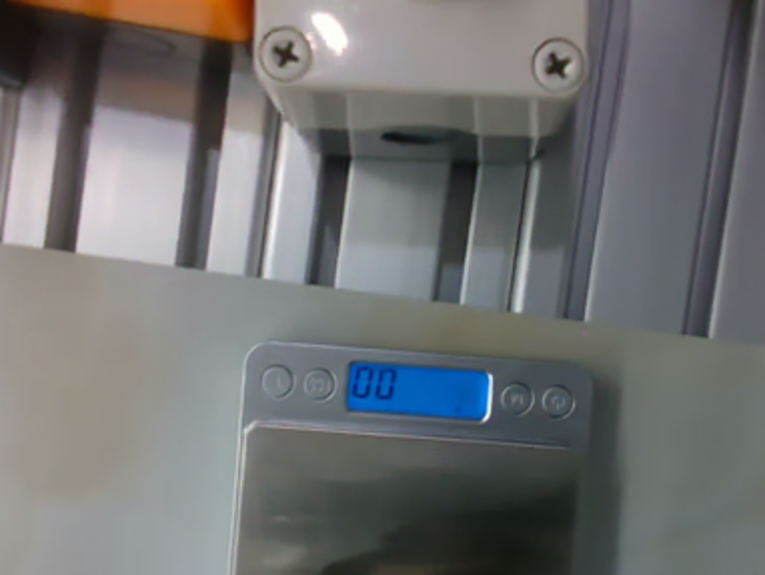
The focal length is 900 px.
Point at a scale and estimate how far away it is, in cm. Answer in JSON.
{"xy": [413, 449], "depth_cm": 26.5}
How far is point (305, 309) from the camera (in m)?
0.275
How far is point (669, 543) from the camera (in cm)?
28.0
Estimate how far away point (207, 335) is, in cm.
27.5
